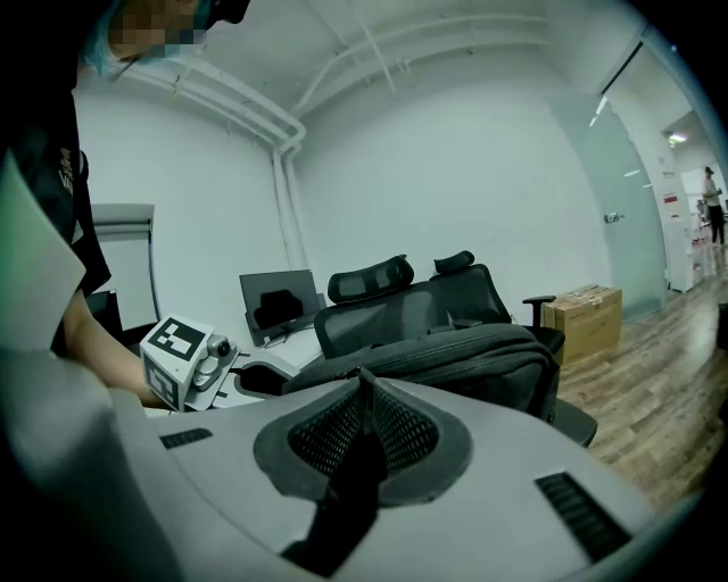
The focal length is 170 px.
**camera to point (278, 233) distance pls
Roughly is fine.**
I'd say 1.5 m.

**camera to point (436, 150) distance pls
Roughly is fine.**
I'd say 1.3 m.

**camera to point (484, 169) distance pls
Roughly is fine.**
I'd say 1.2 m.

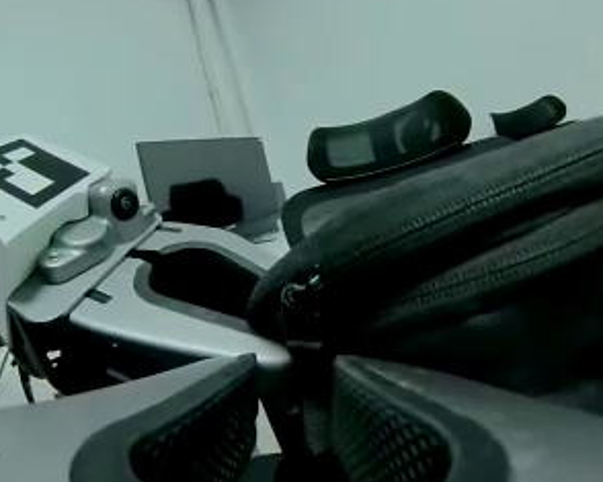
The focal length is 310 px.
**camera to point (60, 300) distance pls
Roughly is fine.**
I'd say 0.1 m.

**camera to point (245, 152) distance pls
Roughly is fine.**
I'd say 1.3 m.

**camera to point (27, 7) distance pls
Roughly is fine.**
I'd say 0.7 m.

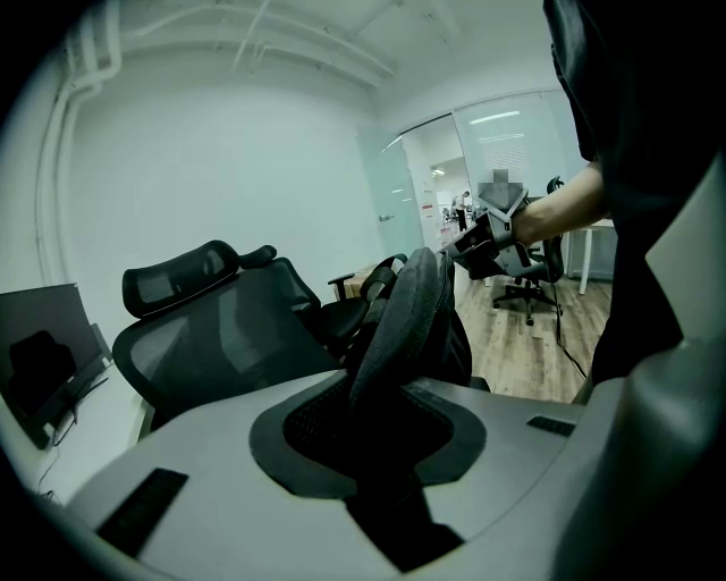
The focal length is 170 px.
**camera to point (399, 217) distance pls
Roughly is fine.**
I'd say 2.6 m.

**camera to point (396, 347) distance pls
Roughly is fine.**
I'd say 0.1 m.

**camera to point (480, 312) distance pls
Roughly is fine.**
I'd say 1.5 m.

